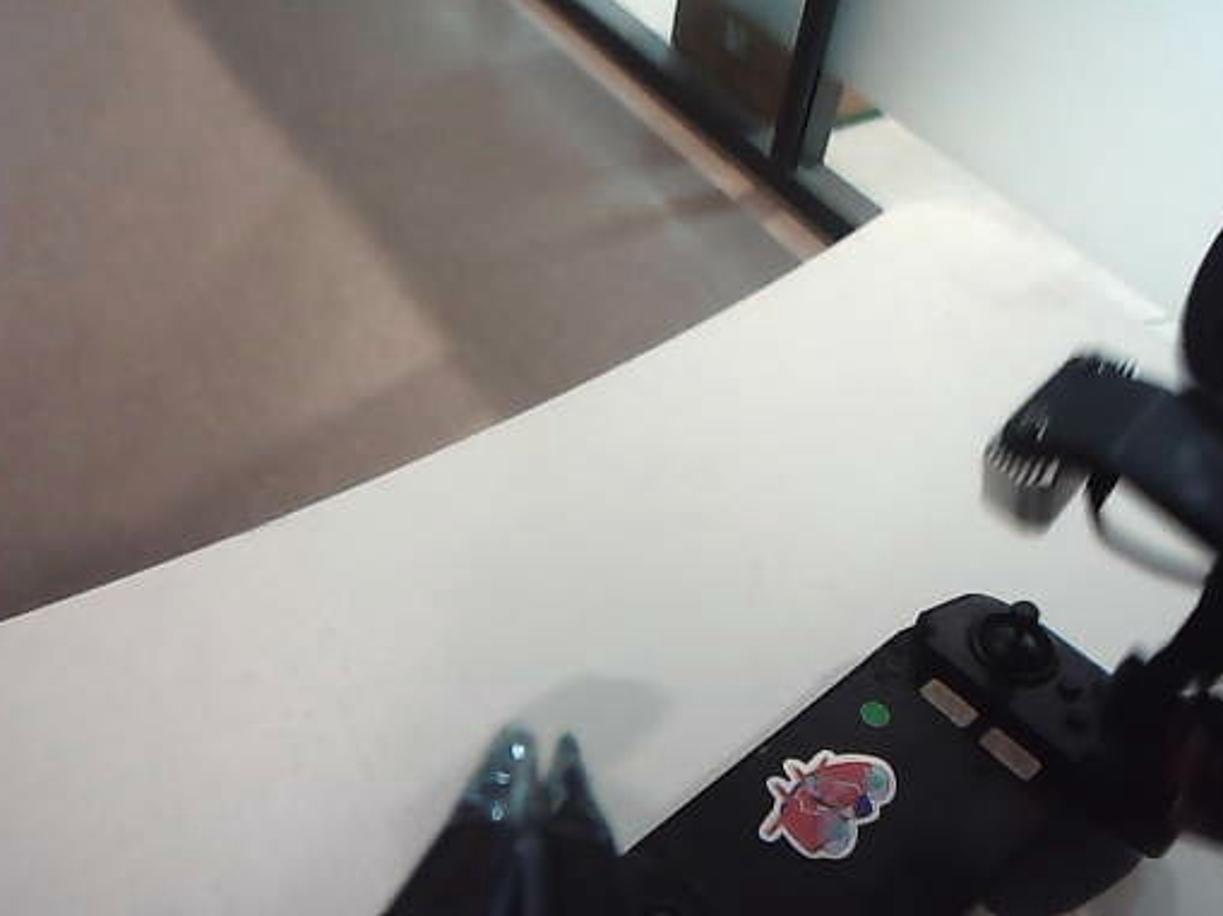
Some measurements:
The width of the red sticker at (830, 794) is 3 cm.
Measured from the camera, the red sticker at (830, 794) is 36 cm away.
